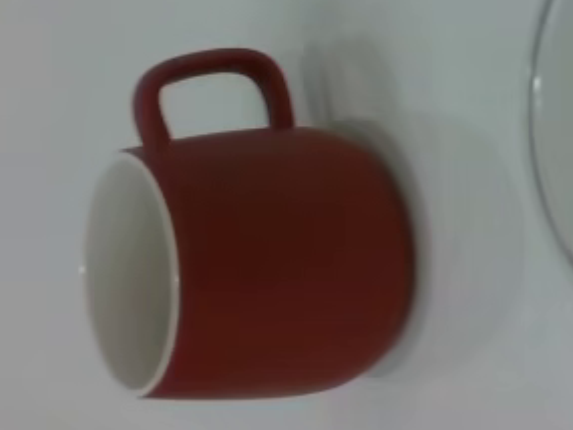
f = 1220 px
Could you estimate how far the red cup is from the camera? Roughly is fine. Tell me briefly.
Looks like 37 cm.
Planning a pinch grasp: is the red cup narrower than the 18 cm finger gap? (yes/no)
Yes
